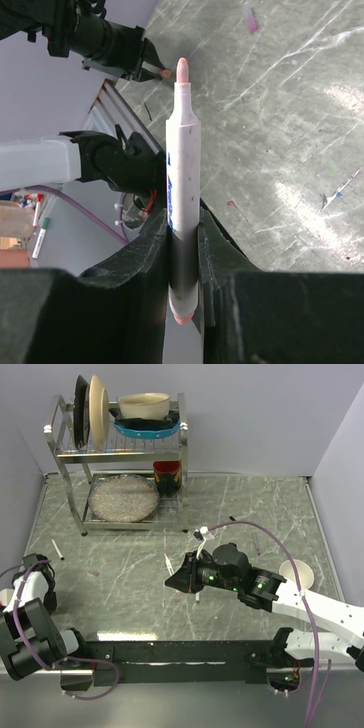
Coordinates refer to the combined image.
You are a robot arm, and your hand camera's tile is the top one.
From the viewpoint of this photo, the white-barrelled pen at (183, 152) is 4.1 inches away.
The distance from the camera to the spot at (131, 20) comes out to 24.0 inches.
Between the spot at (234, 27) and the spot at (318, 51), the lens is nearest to the spot at (318, 51).
